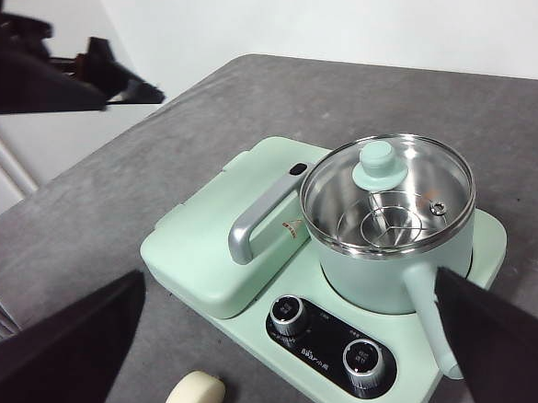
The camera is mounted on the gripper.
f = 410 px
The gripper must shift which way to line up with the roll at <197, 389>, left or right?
left
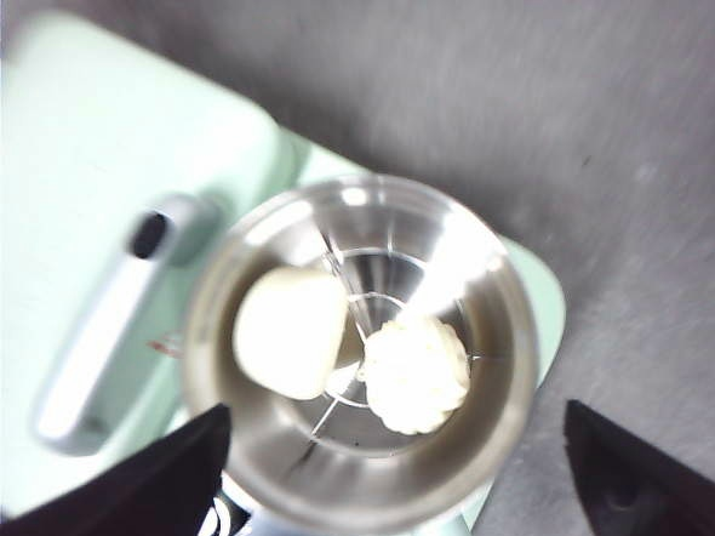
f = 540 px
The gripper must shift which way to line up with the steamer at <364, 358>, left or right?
left
